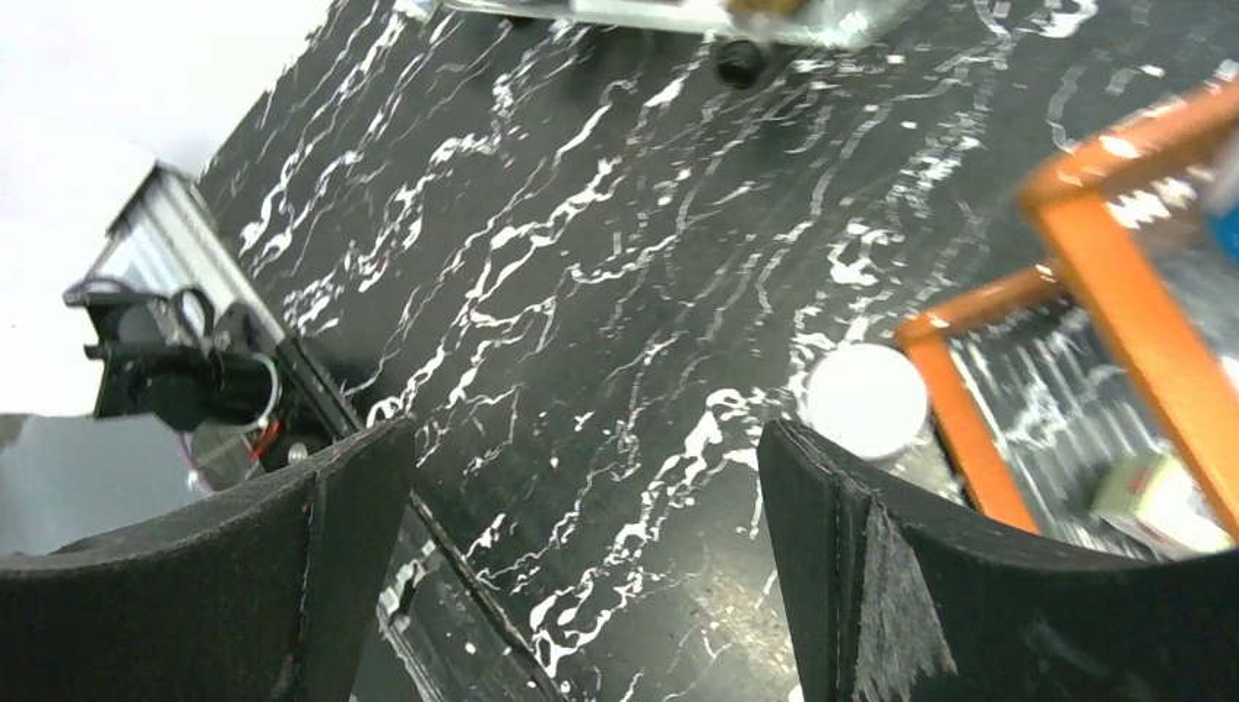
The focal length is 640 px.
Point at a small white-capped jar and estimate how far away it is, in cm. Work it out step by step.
Position in the image: (867, 399)
Edge pixels: (816, 367), (920, 429)
Size in pixels = √((920 − 816)² + (429 − 367)²) = 121 px
Physical size ≈ 5.9 cm
Depth = focal length × physical size ÷ size in pixels = 640 × 5.9 ÷ 121 = 31.2 cm
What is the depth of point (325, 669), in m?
0.10
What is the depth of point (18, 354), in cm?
37.0
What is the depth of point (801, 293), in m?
0.40
